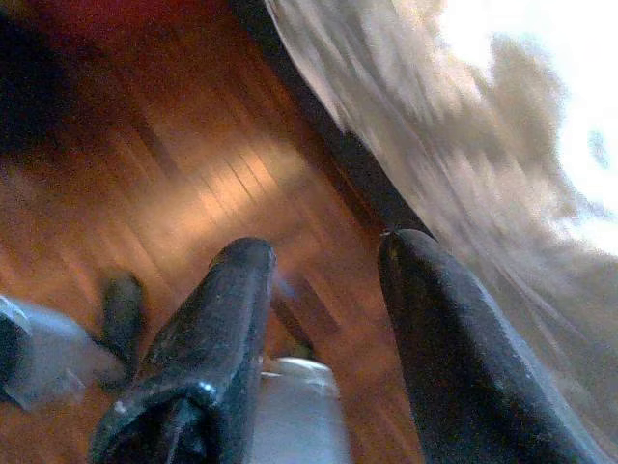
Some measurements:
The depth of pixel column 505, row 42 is 9.2 inches.
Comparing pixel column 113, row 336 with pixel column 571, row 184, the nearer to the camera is pixel column 571, row 184.
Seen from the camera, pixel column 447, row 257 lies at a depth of 3.1 inches.
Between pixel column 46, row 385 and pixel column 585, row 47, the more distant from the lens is pixel column 46, row 385.
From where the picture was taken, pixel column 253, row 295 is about 2.8 inches away.
